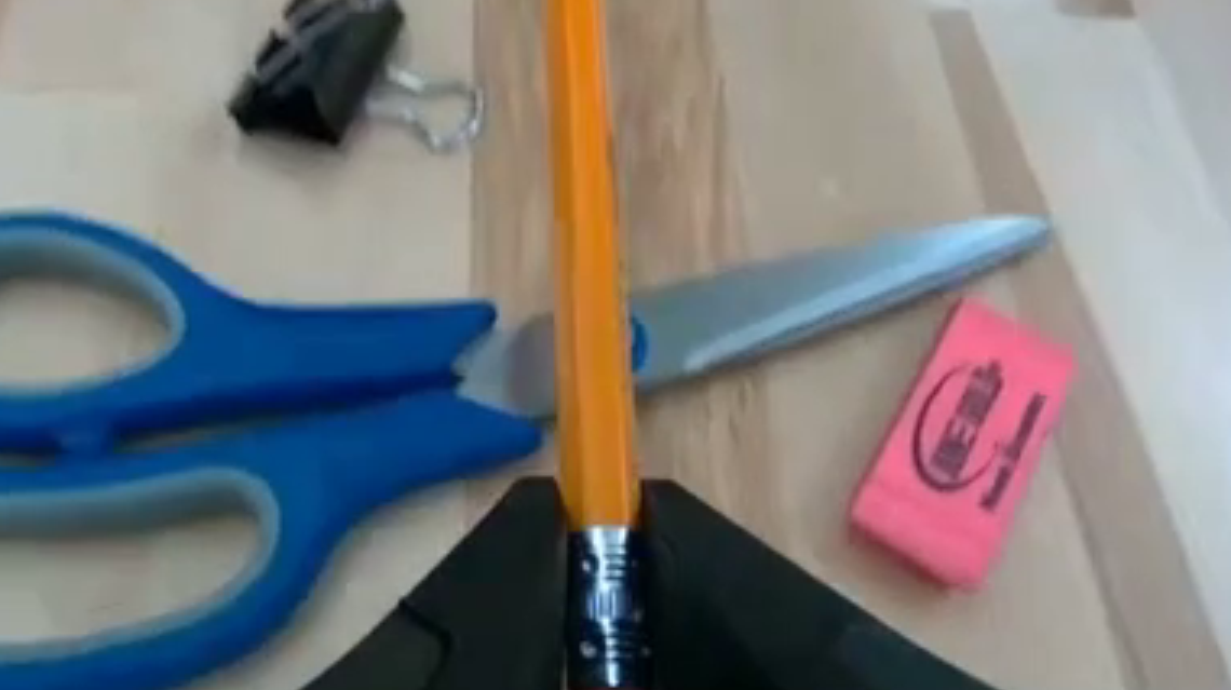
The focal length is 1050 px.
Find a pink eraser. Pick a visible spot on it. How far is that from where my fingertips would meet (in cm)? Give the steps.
Where the fingertips would meet: pixel (604, 532), depth ≈ 11.0 cm
Pink eraser: pixel (937, 497), depth ≈ 14.7 cm
Forward = object depth − fingertip depth = 14.7 − 11.0 = 3.7 cm
Right of the fingertips ≈ 5.0 cm
Down from the fingertips ≈ 0.2 cm
Distance = √(forward² + right² + down²) = √(3.7² + 5.0² + 0.2²) = 6.2 cm
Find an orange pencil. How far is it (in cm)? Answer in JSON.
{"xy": [591, 322], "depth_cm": 10.9}
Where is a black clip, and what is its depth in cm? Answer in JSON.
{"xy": [319, 76], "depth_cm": 17.4}
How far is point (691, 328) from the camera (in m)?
0.160
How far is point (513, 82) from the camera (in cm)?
19.1
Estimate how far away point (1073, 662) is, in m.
0.143
